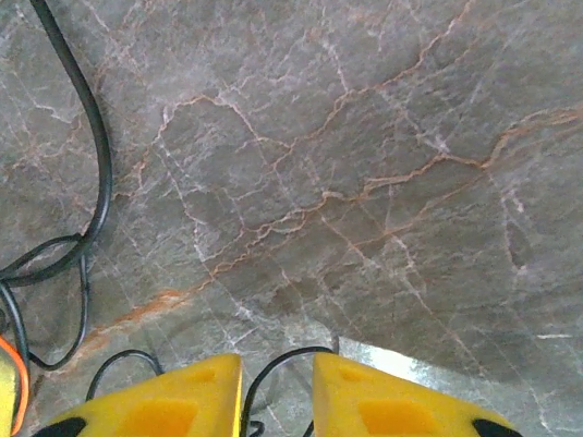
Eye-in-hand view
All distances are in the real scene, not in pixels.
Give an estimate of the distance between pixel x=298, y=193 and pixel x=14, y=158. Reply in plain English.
About 8.6 cm, straight-line.

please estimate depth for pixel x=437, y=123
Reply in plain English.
8.6 cm or so.

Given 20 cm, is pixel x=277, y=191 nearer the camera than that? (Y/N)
Y

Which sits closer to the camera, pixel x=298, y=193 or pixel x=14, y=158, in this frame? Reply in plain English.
Going with pixel x=298, y=193.

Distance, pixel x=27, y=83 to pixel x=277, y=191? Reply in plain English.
Around 7.6 cm, point to point.

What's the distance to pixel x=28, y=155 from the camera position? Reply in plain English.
About 11.9 cm from the camera.

